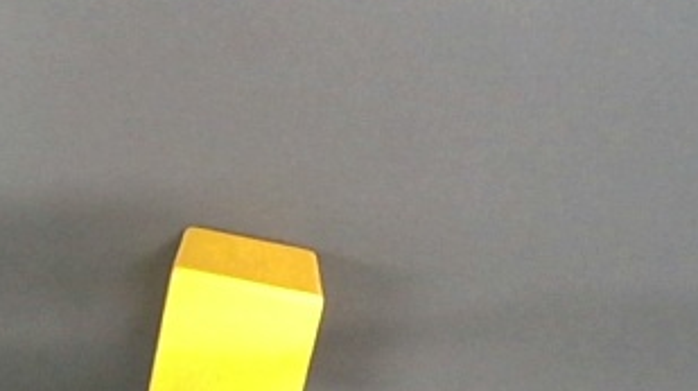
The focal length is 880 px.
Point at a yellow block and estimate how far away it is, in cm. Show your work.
Location: (242, 306)
Endpoints: (163, 314), (311, 344)
Size in pixels = √((311 − 163)² + (344 − 314)²) = 151 px
Physical size ≈ 4.9 cm
Distance from the camera = focal length × physical size ÷ size in pixels = 880 × 4.9 ÷ 151 = 28.6 cm
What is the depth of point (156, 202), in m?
0.33
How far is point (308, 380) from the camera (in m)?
0.34
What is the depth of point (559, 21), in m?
0.31
